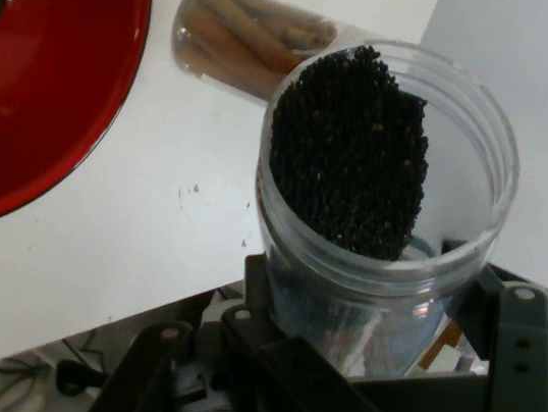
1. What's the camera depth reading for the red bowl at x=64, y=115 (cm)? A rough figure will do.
27 centimetres
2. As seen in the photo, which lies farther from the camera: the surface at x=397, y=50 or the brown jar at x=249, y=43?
The brown jar at x=249, y=43
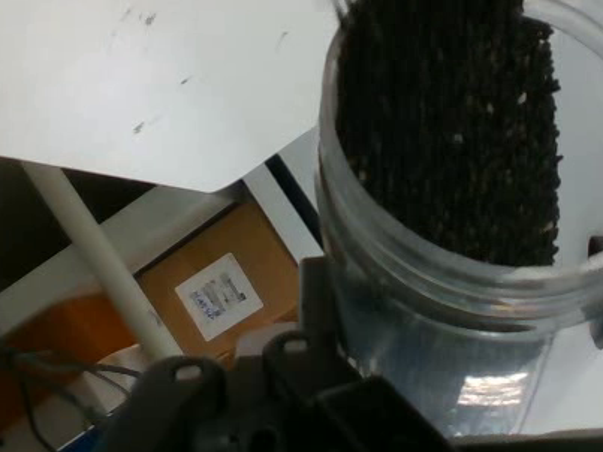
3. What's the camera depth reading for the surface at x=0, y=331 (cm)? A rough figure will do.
128 centimetres
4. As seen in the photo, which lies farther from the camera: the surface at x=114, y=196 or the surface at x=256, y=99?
The surface at x=114, y=196
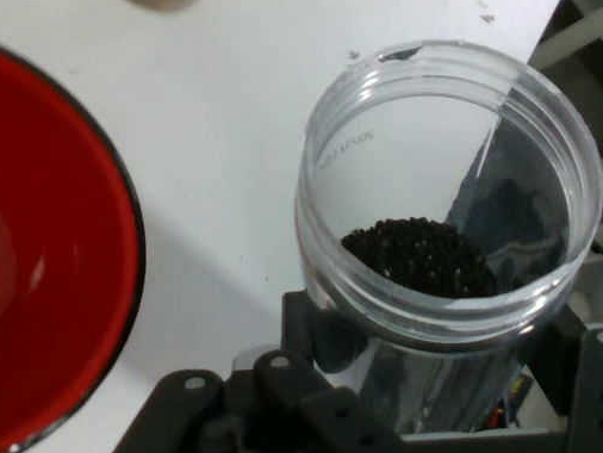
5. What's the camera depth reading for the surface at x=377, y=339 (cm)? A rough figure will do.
16 centimetres
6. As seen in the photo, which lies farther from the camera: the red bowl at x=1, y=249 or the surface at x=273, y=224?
The surface at x=273, y=224
